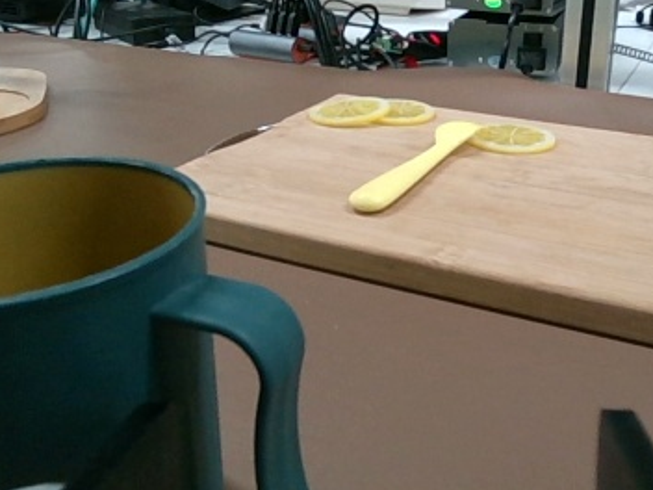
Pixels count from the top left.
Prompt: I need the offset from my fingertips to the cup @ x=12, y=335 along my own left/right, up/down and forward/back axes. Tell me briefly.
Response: Head 6.6 centimeters left, 3.6 centimeters up and 3.2 centimeters back.

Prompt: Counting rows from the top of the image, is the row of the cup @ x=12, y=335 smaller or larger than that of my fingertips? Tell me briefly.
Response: The row number is smaller for the cup @ x=12, y=335.

